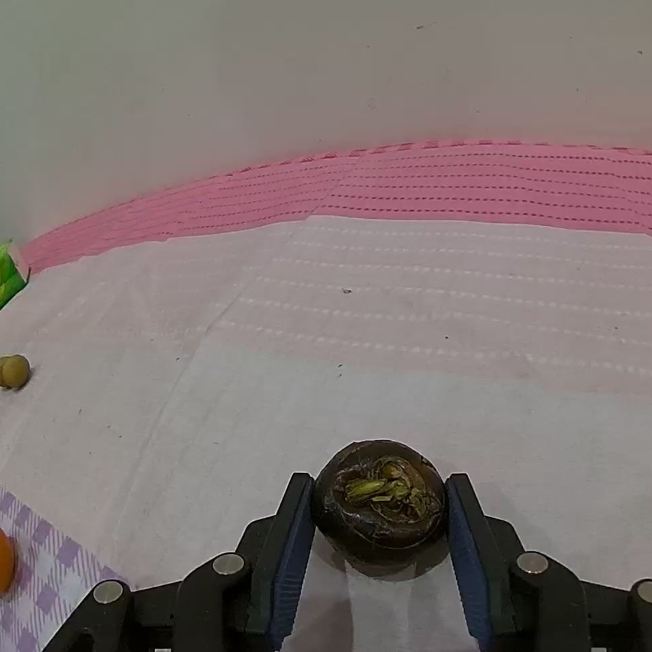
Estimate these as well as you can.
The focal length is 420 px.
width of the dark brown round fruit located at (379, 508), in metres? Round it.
Around 0.04 m, I'd say.
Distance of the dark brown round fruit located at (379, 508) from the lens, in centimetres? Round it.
Roughly 10 cm from the viewpoint.
